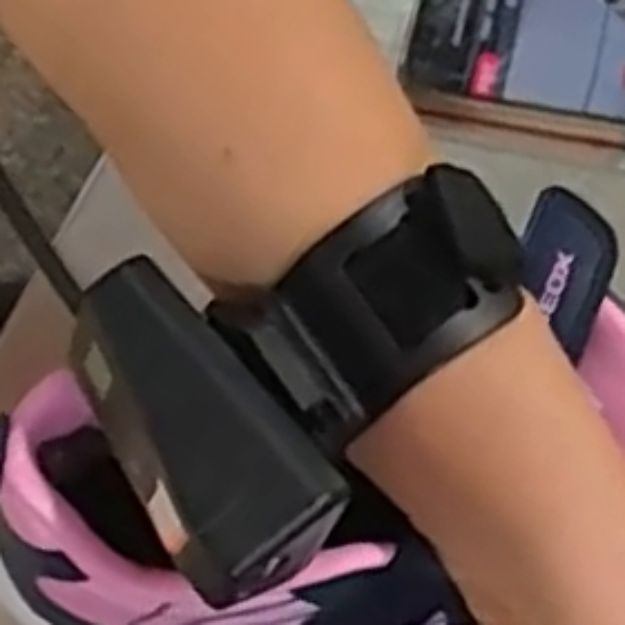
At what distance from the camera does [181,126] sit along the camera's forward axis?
291 mm

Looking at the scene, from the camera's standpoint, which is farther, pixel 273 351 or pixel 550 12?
pixel 550 12

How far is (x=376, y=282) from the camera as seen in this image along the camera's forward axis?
27.7cm

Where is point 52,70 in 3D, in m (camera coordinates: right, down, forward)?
(-0.060, -0.056, 0.316)

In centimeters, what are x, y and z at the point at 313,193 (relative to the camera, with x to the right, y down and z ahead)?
(0.0, -2.5, 28.3)

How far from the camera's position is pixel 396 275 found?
0.905 feet

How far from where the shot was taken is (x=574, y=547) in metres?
0.262

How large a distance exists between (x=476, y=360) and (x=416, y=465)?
25 mm

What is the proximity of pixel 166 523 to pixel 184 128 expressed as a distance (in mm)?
83

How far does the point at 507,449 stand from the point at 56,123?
1065 millimetres

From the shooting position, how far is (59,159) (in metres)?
1.270

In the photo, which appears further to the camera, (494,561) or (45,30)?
(45,30)

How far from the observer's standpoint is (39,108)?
1288mm

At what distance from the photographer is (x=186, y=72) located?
285mm

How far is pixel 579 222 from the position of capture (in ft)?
1.037

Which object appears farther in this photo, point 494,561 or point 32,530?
point 32,530

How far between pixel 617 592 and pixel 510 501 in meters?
0.026

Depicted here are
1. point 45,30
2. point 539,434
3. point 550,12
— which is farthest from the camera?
point 550,12

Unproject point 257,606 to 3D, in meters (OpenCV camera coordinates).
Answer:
(-0.013, 0.068, 0.319)

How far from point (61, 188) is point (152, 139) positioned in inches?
38.98

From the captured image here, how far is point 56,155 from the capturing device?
1.270 metres

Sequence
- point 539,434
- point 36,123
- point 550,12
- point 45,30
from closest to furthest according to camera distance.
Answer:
point 539,434
point 45,30
point 550,12
point 36,123

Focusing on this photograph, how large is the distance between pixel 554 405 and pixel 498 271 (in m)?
0.029
